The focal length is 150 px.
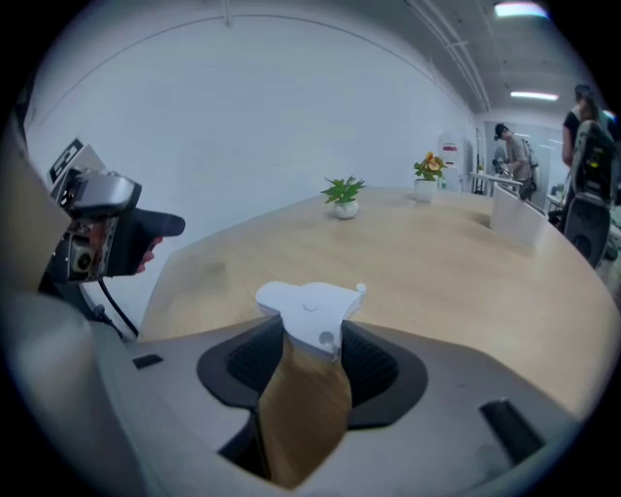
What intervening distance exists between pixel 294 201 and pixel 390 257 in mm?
797

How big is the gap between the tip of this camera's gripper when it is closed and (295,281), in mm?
80

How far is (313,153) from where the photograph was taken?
84.5cm

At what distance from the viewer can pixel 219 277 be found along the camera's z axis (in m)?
0.226

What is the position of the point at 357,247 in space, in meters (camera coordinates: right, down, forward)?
(0.074, 0.003, 0.229)

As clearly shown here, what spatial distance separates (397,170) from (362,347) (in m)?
1.578

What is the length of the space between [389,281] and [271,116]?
98.2cm

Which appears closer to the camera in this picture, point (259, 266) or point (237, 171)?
point (259, 266)

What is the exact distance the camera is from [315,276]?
0.610ft

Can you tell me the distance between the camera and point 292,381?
0.272ft

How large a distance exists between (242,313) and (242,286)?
5.1 cm

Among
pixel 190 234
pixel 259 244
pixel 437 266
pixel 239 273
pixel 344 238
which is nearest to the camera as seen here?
pixel 437 266

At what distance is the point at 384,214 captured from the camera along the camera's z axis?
0.343 meters

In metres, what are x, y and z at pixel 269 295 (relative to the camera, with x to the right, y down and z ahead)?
(-0.039, 0.046, 0.128)

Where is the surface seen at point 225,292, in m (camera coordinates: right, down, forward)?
(-0.122, 0.068, 0.186)

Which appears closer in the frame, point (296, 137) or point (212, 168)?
point (212, 168)

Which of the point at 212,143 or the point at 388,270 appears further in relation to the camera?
the point at 212,143

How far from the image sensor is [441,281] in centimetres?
12.8

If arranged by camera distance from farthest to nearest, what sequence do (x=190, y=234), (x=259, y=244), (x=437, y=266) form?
1. (x=190, y=234)
2. (x=259, y=244)
3. (x=437, y=266)

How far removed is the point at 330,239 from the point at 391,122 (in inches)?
58.79

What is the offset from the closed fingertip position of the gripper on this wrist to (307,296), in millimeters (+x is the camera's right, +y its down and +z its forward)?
(3, -9, 16)

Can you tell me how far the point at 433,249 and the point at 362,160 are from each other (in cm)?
108.1

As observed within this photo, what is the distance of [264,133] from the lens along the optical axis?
68.6 cm

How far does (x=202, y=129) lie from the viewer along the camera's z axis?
0.540 meters

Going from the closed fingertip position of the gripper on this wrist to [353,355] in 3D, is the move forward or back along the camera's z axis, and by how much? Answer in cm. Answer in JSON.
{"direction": "back", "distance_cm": 2.5}

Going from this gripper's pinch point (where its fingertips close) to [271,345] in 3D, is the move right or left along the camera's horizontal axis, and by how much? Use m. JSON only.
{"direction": "left", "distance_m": 0.022}

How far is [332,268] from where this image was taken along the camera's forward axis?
0.637ft
